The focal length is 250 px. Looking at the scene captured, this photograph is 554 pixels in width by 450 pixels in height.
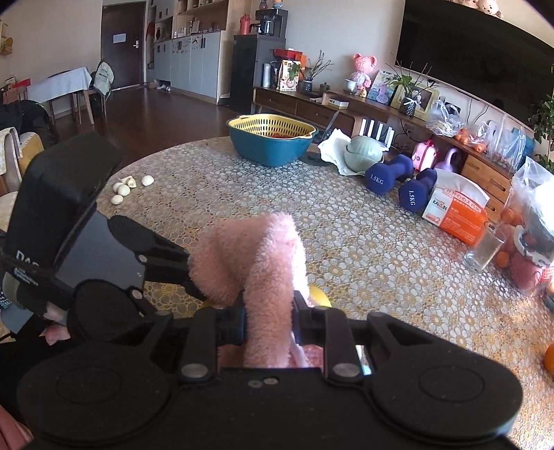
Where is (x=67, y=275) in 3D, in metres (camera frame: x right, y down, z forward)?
(-0.105, 0.020, 0.102)

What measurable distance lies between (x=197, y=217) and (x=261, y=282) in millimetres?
286

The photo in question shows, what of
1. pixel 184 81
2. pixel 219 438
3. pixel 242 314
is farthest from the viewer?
pixel 184 81

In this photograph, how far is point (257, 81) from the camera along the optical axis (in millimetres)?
2257

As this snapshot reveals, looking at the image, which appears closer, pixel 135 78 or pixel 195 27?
pixel 195 27

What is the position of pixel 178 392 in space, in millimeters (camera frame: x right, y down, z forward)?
(-20, 34, 46)

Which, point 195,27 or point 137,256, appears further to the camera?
point 195,27

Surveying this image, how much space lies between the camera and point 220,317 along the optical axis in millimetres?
94

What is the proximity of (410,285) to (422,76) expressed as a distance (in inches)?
73.29

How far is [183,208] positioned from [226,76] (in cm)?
296.8

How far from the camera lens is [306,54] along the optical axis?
2044 millimetres

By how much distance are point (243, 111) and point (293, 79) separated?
682 mm

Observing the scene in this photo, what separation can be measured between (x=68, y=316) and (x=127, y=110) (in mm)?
3736

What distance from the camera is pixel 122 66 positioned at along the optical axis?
11.774 ft

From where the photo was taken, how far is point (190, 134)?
2.065 metres

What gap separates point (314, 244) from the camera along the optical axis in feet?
1.176

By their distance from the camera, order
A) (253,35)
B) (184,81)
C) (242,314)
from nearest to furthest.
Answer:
(242,314) < (253,35) < (184,81)

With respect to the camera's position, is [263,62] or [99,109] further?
[99,109]

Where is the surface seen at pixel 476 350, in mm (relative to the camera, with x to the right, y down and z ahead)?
(267, 149, 230)

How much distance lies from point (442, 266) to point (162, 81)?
196.95 inches

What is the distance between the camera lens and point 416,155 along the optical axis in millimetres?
1449

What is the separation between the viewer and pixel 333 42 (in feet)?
5.839

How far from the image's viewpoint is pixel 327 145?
54.1cm
